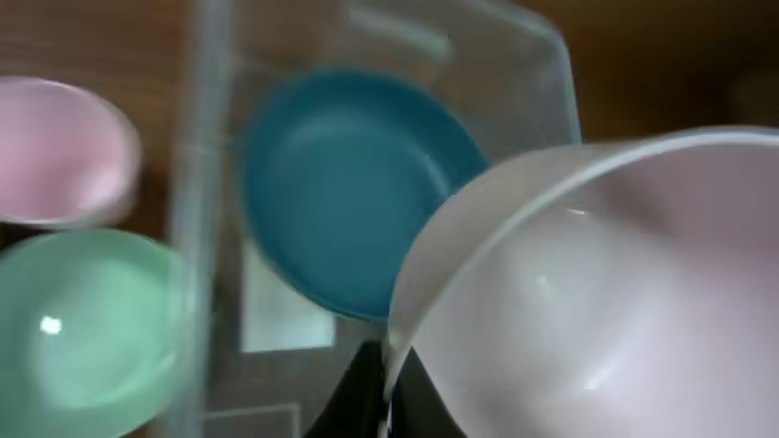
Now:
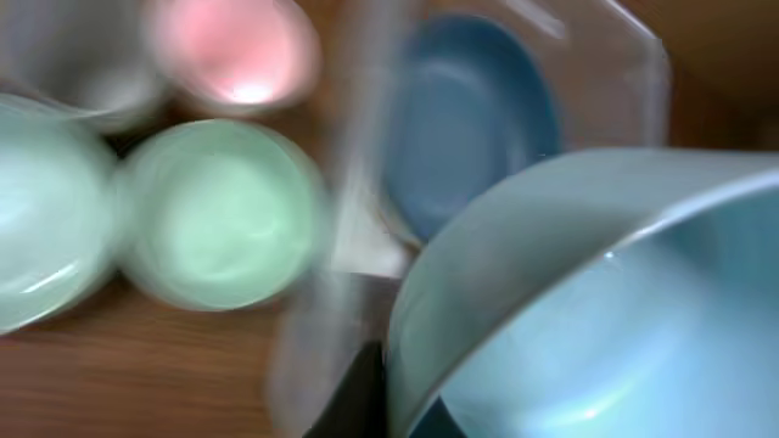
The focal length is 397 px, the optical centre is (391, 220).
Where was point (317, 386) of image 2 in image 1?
out of view
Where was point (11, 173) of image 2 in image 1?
out of view
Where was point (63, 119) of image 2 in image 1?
out of view
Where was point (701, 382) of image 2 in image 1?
out of view
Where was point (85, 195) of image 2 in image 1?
out of view
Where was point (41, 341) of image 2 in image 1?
out of view
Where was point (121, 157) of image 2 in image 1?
out of view
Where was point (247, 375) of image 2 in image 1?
out of view
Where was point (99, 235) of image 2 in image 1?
out of view
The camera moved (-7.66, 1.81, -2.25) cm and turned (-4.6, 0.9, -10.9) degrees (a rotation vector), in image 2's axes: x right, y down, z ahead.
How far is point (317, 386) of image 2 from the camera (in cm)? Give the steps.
In image 1: out of view, so can't triangulate
Depth: about 31.0 cm
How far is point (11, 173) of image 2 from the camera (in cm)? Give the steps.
In image 1: out of view, so can't triangulate
Depth: about 23.4 cm
